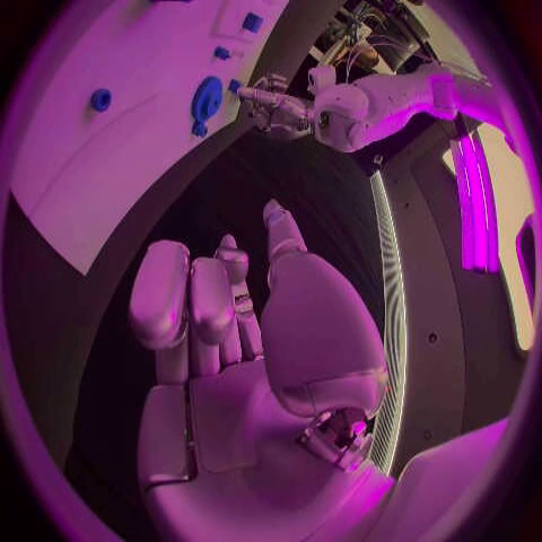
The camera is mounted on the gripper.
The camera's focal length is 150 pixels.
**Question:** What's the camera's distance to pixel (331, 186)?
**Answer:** 49.6 inches

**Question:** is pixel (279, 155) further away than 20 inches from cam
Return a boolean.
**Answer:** true

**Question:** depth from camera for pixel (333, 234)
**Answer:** 42.4 inches

